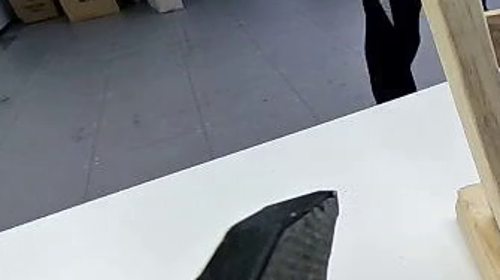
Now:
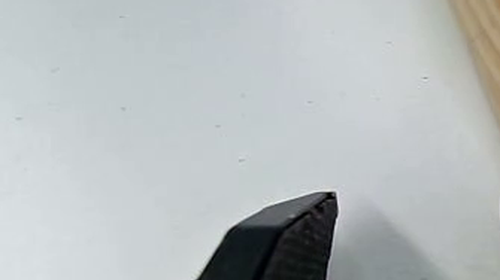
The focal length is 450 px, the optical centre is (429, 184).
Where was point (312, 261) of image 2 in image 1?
on the gripper
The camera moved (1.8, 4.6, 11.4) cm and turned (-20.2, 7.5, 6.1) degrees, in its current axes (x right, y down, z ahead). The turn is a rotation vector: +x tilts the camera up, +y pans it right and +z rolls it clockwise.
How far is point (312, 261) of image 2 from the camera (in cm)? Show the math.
Same point in image 1: it moves with the camera, so can't triangulate
Depth by eye ~ 8.5 cm
